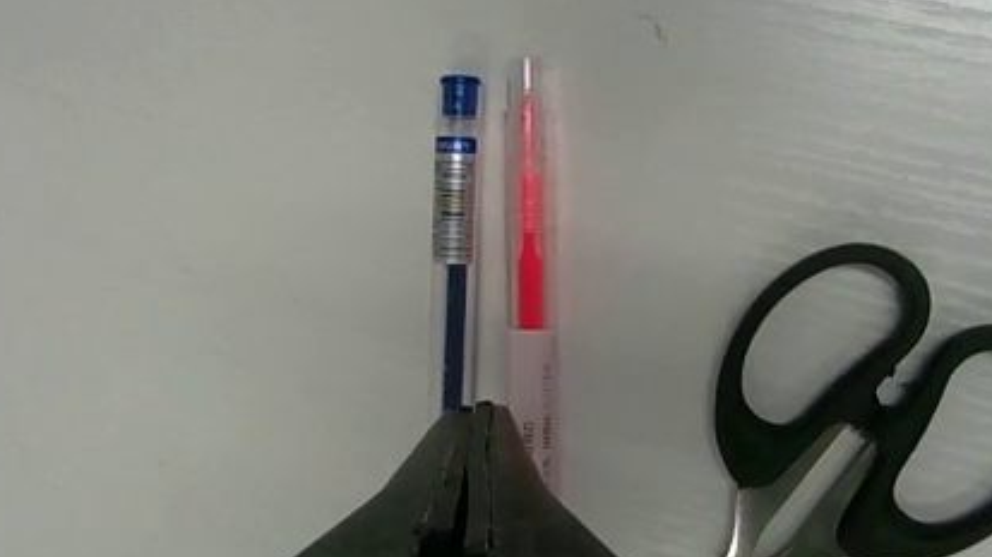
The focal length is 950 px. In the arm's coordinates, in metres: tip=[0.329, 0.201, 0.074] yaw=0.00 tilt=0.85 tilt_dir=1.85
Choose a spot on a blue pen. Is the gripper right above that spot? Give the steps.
Blue pen: at (452, 238)
Where the gripper would land: (547, 385)
Offset right in the picture ≈ -0.020 m
Offset up in the picture ≈ 0.030 m
Picture right, in the arm's axes = (cos(yaw), sin(yaw)) = (cos(0.00), sin(0.00)) = (1.000, 0.000)
Picture up, in the arm's axes = (-sin(yaw), cos(yaw)) = (0.000, 1.000)
Move = offset right * picture right + offset up * picture up = -0.020 * (1.000, 0.000) + 0.030 * (0.000, 1.000) = (-0.020, 0.030) m
Target = tip + move = (0.329, 0.201) + (-0.020, 0.030) = (0.309, 0.231) m
Length of the move = sqrt((-0.020)^2 + 0.030^2) = 0.036 m
Lined up (within 0.02 m)? 0.036 >= 0.02, so no
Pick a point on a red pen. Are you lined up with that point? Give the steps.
Red pen: at (529, 217)
Where the gripper would land: (547, 385)
Offset right in the picture ≈ -0.003 m
Offset up in the picture ≈ 0.034 m
Picture right, in the arm's axes = (cos(yaw), sin(yaw)) = (cos(0.00), sin(0.00)) = (1.000, 0.000)
Picture up, in the arm's axes = (-sin(yaw), cos(yaw)) = (0.000, 1.000)
Move = offset right * picture right + offset up * picture up = -0.003 * (1.000, 0.000) + 0.034 * (0.000, 1.000) = (-0.003, 0.034) m
Target = tip + move = (0.329, 0.201) + (-0.003, 0.034) = (0.326, 0.235) m
Length of the move = sqrt((-0.003)^2 + 0.034^2) = 0.034 m
Lined up (within 0.02 m)? 0.034 >= 0.02, so no
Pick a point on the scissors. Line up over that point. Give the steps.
Scissors: at (892, 416)
Where the gripper would land: (547, 385)
Offset right in the picture ≈ 0.064 m
Offset up in the picture ≈ -0.004 m
Picture right, in the arm's axes = (cos(yaw), sin(yaw)) = (cos(0.00), sin(0.00)) = (1.000, 0.000)
Picture up, in the arm's axes = (-sin(yaw), cos(yaw)) = (0.000, 1.000)
Move = offset right * picture right + offset up * picture up = 0.064 * (1.000, 0.000) + (-0.004) * (0.000, 1.000) = (0.064, -0.004) m
Target = tip + move = (0.329, 0.201) + (0.064, -0.004) = (0.393, 0.197) m
Length of the move = sqrt(0.064^2 + (-0.004)^2) = 0.064 m
Lined up before moving (within 0.02 m)? 0.064 >= 0.02, so no
